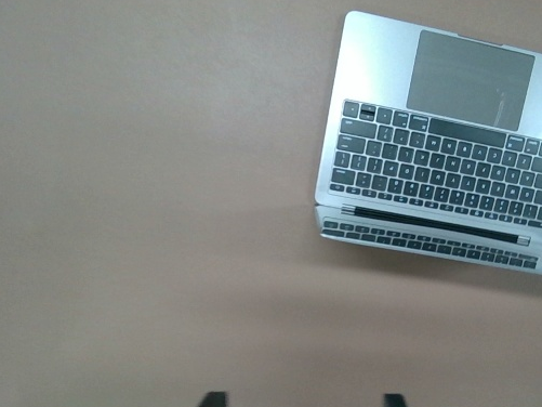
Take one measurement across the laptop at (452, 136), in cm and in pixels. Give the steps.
Physical size ≈ 24.5 cm
Edges: (426, 254), (474, 38)
Apparent size = √((474 − 426)² + (254 − 38)²) = 221 px
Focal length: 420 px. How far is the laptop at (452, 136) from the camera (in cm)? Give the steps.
Distance = focal length × physical size / apparent size = 420 × 24.5 / 221 = 46.6 cm
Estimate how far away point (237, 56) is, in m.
0.451
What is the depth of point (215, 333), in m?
0.508
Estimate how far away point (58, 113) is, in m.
0.448
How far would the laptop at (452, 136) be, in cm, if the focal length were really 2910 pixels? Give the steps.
Distance = focal length × physical size / apparent size = 2910 × 24.5 / 221 = 322.6 cm
